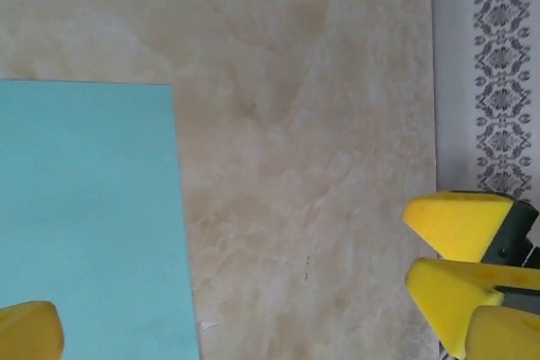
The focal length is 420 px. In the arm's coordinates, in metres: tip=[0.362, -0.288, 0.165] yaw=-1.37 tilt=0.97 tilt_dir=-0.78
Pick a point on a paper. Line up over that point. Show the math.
Paper: at (56, 200)
Spot straight below the gripper: (11, 251)
Offset right in the image ≈ 0.020 m
Offset up in the image ≈ 0.023 m
Image right, in the arm's axes = (cos(yaw), sin(yaw)) = (cos(-1.37), sin(-1.37)) = (0.199, -0.980)
Image up, in the arm's axes = (-sin(yaw), cos(yaw)) = (0.980, 0.199)
Move = offset right * image right + offset up * image up = 0.020 * (0.199, -0.980) + 0.023 * (0.980, 0.199) = (0.027, -0.015) m
Target = tip + move = (0.362, -0.288) + (0.027, -0.015) = (0.389, -0.303) m
Length of the move = sqrt(0.027^2 + (-0.015)^2) = 0.031 m
Lined up to begin with (within 0.02 m)? 0.031 >= 0.02, so no
